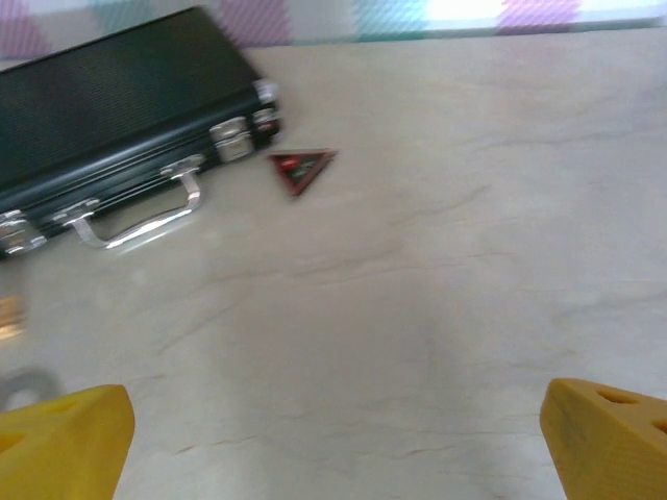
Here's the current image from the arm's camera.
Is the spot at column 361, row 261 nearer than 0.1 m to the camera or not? Nope
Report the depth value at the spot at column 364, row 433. Looks like 24.8 cm.
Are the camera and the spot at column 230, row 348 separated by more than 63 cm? Nope
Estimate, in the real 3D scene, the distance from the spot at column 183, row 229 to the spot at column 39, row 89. Best guess: 20.5 cm.
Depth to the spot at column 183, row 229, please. Around 35.5 cm.
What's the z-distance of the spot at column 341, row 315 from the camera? That's 29.5 cm.
